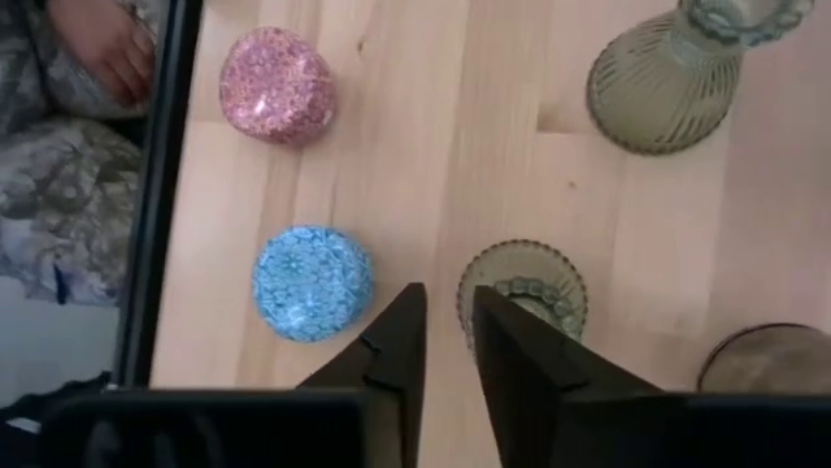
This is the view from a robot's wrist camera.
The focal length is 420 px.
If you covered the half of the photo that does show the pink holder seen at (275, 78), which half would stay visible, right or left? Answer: right
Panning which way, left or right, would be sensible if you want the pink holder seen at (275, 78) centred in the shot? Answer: left
